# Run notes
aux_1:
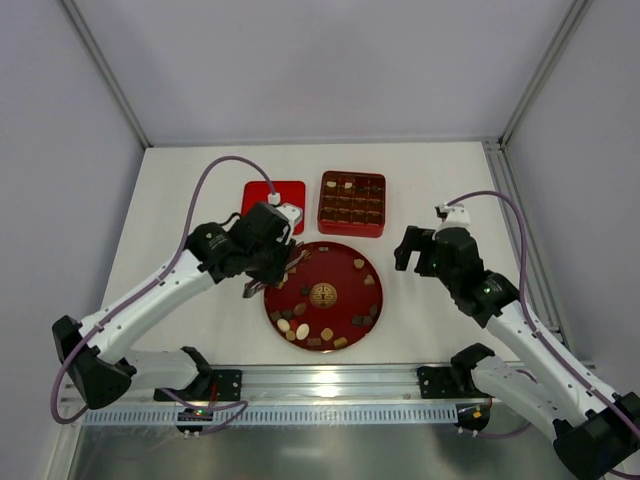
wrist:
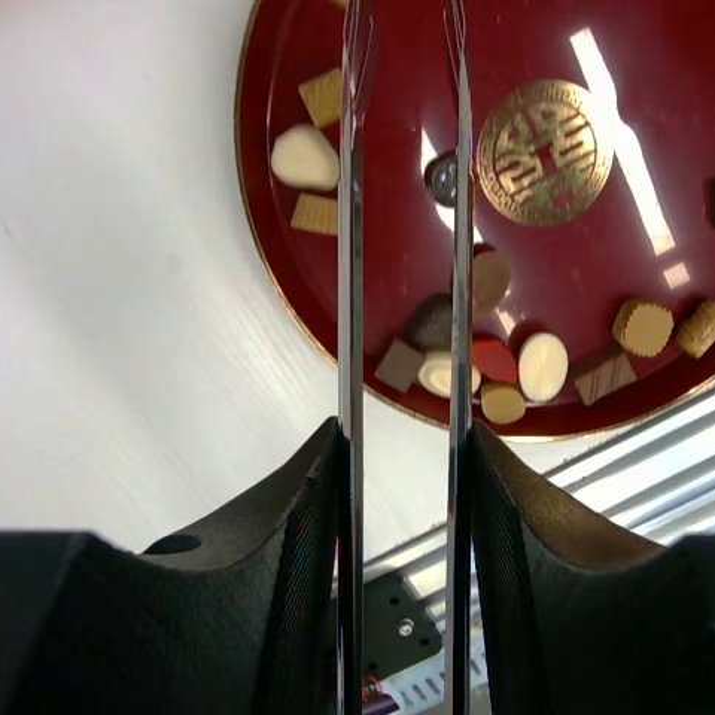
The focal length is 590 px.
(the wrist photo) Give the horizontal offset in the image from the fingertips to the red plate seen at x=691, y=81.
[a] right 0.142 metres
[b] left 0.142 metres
a

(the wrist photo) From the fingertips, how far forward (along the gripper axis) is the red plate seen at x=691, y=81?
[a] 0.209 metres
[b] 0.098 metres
a

